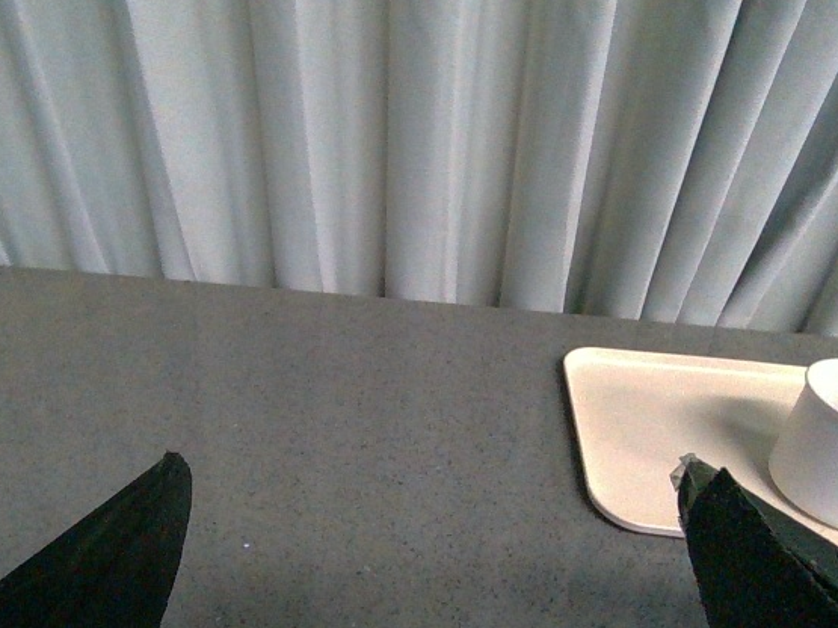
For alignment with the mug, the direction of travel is right.
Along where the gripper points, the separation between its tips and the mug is 8.7 in.
